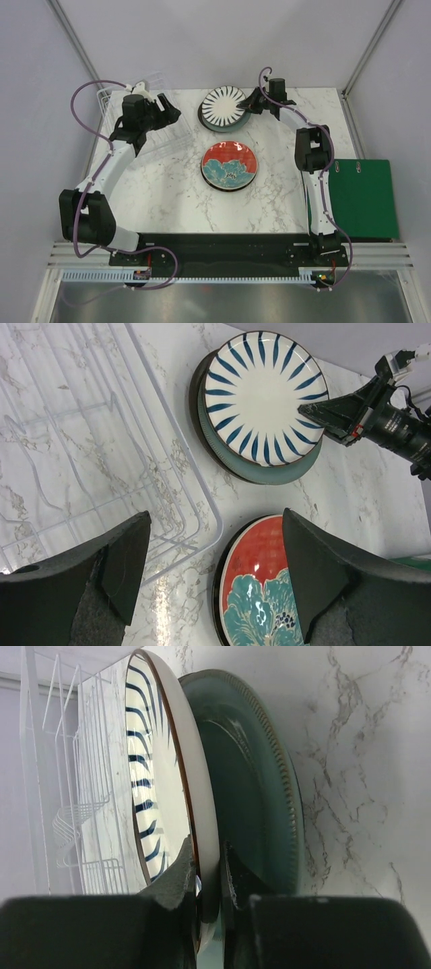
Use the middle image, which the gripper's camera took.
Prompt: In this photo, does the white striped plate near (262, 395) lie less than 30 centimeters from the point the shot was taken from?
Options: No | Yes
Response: No

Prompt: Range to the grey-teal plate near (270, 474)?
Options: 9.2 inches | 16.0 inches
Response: 16.0 inches

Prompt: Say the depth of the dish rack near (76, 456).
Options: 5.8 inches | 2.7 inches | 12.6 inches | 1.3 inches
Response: 12.6 inches

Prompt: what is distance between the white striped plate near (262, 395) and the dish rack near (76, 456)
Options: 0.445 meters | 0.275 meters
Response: 0.275 meters

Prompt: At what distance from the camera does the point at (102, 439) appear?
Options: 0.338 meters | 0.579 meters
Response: 0.338 meters

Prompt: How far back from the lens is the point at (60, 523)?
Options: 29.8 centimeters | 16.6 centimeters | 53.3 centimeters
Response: 29.8 centimeters

